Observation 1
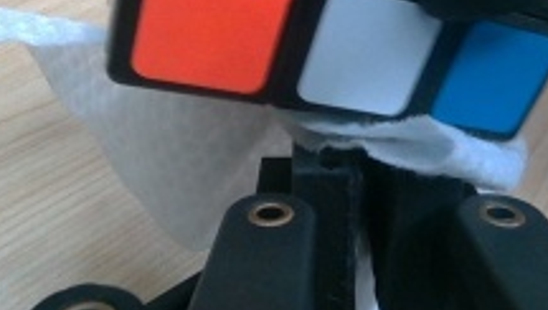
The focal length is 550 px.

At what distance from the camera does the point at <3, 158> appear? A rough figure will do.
158 mm.
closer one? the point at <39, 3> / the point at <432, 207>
The point at <432, 207>.
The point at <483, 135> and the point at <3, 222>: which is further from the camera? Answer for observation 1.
The point at <3, 222>.
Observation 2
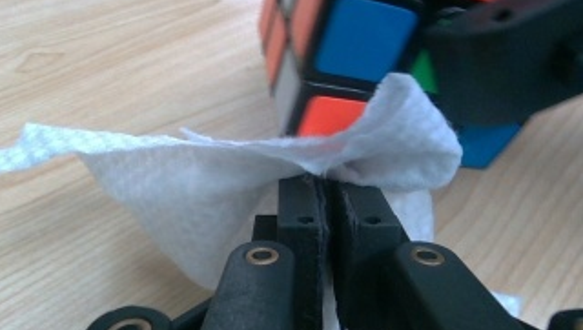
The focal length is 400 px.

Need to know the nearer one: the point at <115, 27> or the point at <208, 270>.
The point at <208, 270>.
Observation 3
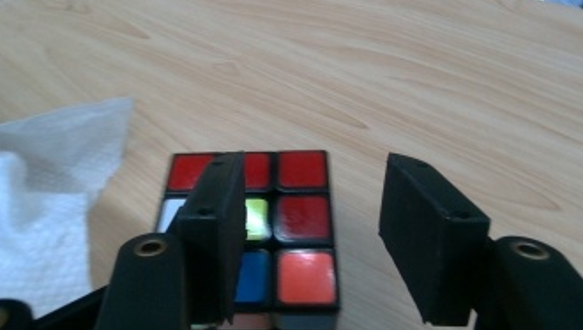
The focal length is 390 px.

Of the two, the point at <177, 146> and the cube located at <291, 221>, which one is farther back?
The point at <177, 146>.
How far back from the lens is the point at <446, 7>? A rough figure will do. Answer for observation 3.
293 mm.
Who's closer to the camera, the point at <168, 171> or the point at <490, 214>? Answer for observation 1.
The point at <490, 214>.
